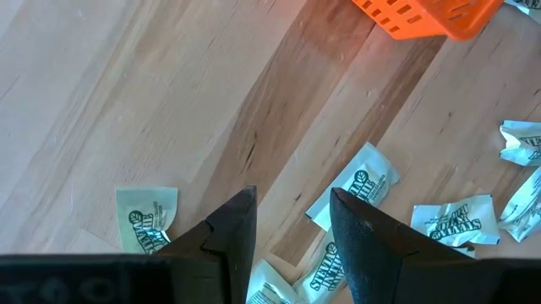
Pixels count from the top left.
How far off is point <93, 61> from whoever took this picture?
Point <93, 61> sits 161 millimeters from the camera.

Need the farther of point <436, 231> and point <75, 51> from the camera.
Comparing how far point <436, 231> and point <75, 51> are from the camera, the farther is point <436, 231>.

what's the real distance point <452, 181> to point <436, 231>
A string stretched from point <452, 181> to point <436, 231> would measure 36 millimeters.

